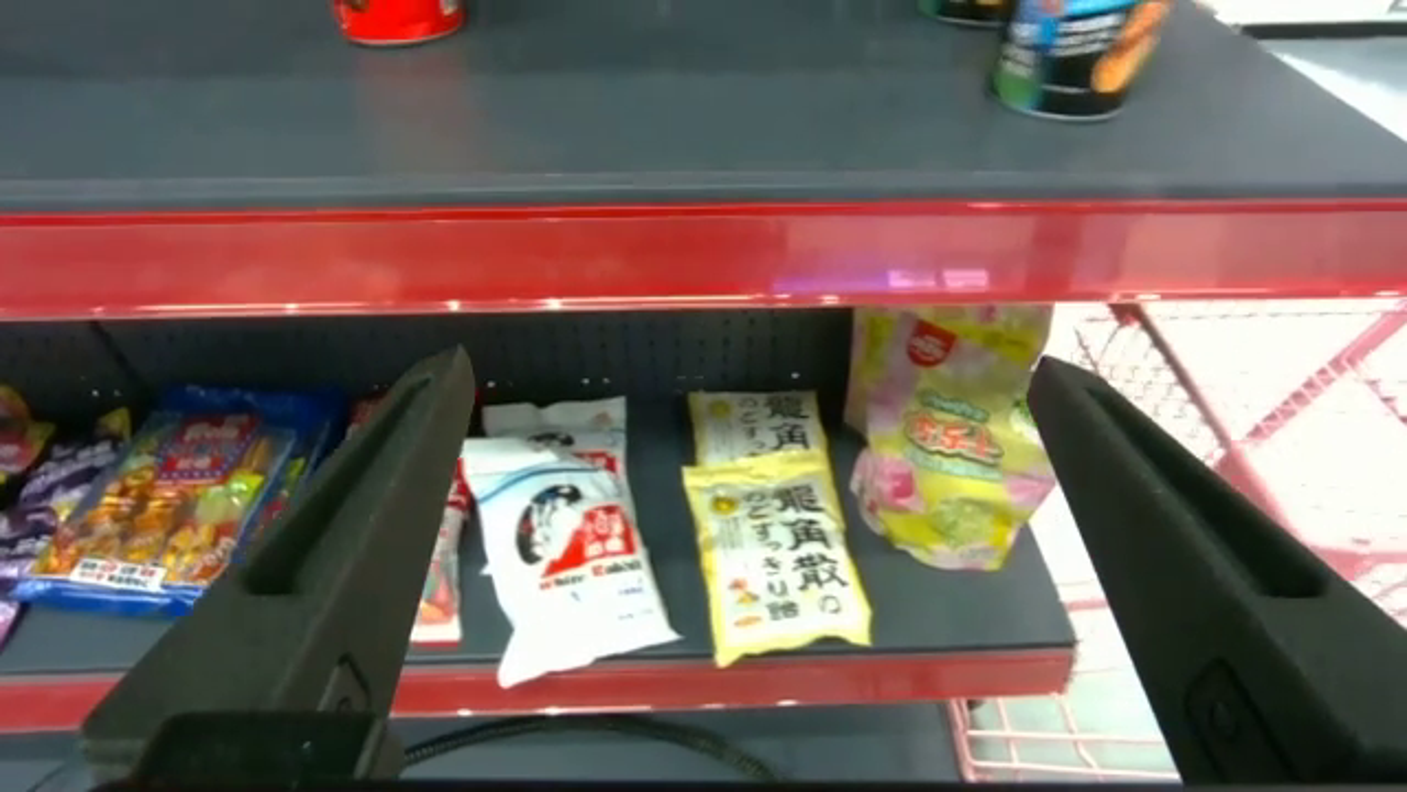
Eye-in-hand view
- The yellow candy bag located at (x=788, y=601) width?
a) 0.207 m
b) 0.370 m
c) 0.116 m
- c
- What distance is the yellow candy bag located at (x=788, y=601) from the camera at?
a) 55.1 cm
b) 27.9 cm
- a
